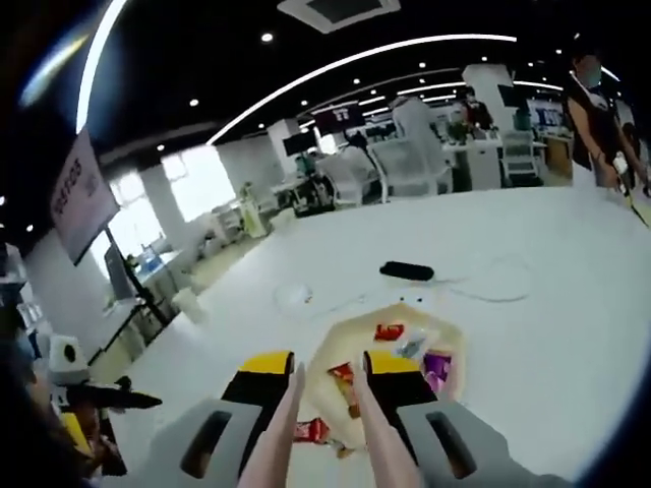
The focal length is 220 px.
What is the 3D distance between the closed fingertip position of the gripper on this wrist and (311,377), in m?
0.170

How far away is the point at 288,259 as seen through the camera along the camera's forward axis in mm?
680

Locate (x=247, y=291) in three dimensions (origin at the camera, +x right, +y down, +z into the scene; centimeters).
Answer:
(-23.4, 11.2, 58.1)

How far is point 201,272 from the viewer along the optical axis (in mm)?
3303

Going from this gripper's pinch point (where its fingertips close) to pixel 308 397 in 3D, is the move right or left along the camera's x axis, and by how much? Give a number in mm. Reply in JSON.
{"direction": "left", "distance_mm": 39}

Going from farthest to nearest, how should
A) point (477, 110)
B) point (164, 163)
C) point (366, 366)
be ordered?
point (164, 163), point (477, 110), point (366, 366)

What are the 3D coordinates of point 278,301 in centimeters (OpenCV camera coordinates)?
(-11.9, 11.6, 48.6)

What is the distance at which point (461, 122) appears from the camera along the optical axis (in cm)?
200.6

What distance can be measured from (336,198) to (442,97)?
4.859m

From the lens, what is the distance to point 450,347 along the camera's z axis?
0.226m

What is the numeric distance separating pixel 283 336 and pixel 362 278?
205 millimetres

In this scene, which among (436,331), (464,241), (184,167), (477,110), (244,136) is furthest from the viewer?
(244,136)

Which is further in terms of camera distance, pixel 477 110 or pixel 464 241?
pixel 477 110

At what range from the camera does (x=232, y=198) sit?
4.868 metres

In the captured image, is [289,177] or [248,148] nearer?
[289,177]

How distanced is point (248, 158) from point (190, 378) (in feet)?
19.418

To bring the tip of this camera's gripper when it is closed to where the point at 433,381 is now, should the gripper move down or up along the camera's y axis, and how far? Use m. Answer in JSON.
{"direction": "down", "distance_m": 0.089}

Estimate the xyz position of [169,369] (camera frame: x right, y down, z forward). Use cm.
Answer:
(-38.2, 28.1, 35.0)

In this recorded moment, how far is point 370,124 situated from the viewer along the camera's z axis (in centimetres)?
497.3

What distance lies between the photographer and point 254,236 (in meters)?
3.911

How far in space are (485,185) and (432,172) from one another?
1.183 meters

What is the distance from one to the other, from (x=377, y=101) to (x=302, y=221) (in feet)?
17.903

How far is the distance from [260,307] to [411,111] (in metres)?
1.959

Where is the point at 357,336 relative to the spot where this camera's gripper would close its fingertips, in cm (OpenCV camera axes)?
(3.2, 7.3, 18.2)

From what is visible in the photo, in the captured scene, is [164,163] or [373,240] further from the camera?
[164,163]

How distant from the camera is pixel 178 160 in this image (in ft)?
12.174

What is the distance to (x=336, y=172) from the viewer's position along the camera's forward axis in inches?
79.20
